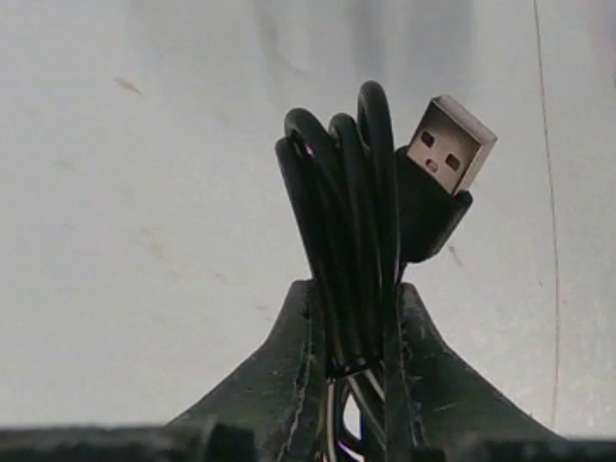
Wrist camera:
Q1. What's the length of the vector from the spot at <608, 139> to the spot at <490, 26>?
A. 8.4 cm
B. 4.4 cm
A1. B

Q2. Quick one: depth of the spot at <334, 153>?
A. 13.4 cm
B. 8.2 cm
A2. A

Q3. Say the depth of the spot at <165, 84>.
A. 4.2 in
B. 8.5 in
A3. B

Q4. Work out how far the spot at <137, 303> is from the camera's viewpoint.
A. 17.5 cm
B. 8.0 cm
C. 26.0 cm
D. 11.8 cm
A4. C

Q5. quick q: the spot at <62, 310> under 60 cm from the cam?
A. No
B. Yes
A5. B

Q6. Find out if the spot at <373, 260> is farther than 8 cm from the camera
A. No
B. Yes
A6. B

